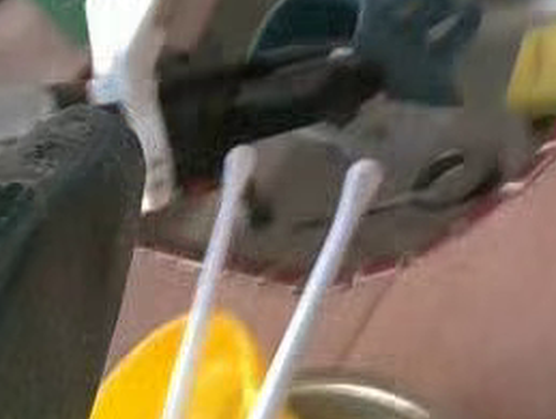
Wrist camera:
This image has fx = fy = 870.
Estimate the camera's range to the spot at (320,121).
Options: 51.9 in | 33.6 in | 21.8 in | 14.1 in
14.1 in
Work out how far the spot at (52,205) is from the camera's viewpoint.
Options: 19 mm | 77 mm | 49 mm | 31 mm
77 mm
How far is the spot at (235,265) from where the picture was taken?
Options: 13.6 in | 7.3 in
13.6 in
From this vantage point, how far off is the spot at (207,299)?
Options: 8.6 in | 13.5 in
8.6 in
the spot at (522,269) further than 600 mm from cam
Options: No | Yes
No
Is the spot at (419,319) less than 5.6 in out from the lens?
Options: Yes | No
No
